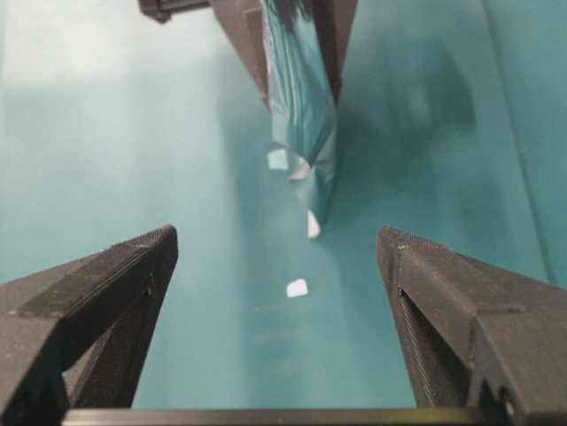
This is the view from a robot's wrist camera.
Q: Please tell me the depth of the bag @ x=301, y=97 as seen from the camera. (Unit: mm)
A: ~210 millimeters
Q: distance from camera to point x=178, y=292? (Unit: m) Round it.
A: ~0.36 meters
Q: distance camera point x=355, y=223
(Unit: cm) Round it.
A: ~36 centimeters
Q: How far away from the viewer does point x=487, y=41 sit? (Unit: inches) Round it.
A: ~15 inches
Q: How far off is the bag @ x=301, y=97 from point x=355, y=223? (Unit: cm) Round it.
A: ~16 centimeters
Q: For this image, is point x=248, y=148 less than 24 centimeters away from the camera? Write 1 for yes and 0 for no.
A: 0
